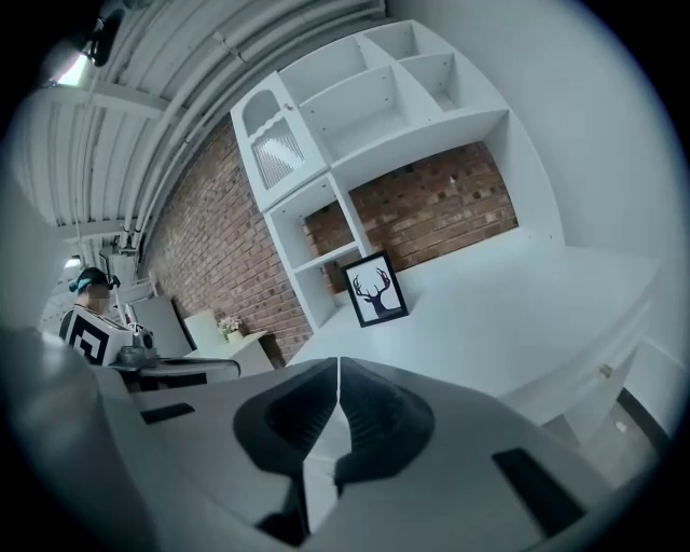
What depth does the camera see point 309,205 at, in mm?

633 mm

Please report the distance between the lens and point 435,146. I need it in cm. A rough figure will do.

47 cm

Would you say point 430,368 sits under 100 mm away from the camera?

no

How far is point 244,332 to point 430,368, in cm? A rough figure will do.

134 cm

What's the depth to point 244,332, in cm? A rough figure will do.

116 cm

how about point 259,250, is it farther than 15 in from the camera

yes

